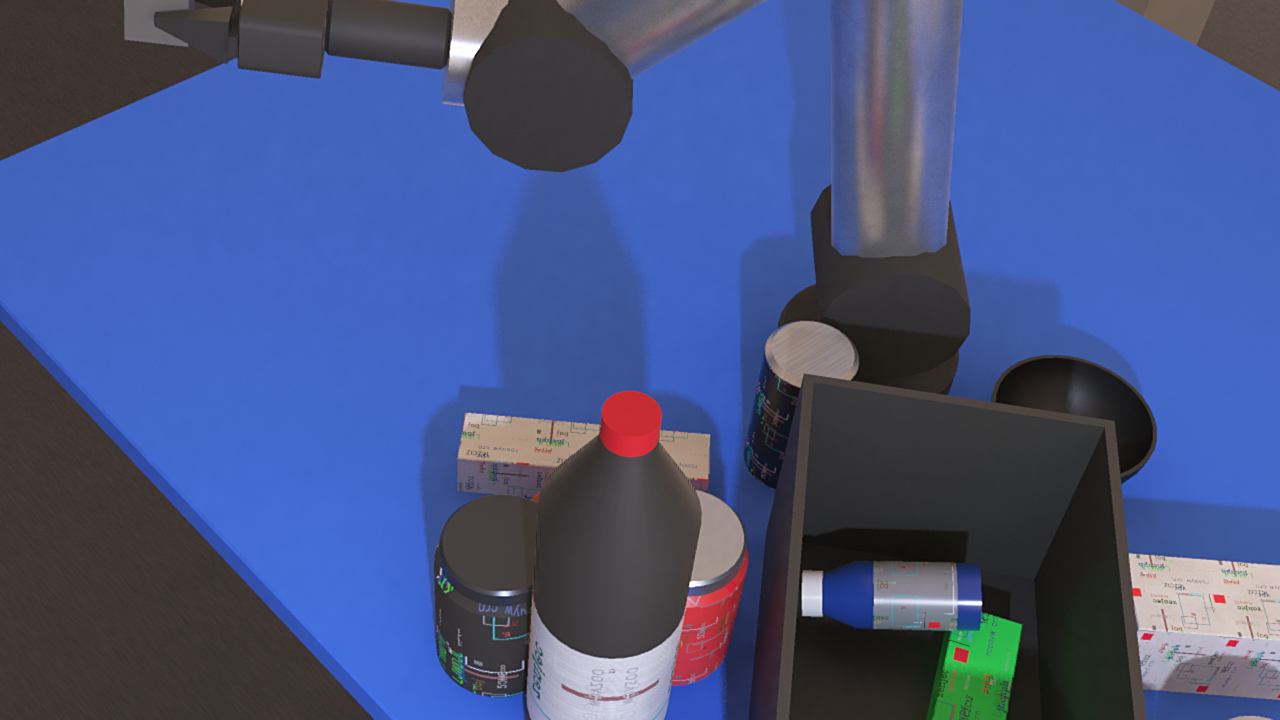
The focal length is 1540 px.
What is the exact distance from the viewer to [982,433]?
3.280 ft

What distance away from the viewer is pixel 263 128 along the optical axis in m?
1.374

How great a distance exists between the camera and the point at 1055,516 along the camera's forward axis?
3.444ft

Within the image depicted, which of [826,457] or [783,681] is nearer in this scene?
[783,681]

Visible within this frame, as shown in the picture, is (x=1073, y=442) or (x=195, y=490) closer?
(x=1073, y=442)

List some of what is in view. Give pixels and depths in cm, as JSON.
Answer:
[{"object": "jar", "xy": [486, 594], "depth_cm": 92.0}]

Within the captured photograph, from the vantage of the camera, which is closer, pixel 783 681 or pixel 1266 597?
pixel 783 681

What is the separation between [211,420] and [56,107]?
1810mm

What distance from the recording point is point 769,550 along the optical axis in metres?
1.053

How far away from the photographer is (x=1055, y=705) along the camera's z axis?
39.21 inches

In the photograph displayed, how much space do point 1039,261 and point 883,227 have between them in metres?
0.322

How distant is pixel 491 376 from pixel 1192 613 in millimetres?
534

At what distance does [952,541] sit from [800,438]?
19.5cm

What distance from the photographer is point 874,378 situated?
3.870 ft

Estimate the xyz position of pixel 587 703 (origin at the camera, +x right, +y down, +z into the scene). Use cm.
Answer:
(-3.0, 19.8, 88.8)

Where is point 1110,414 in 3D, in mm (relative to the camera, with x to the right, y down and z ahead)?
(364, 42, 1193)

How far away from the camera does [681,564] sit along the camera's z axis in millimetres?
812

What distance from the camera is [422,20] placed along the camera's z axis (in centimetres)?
100.6
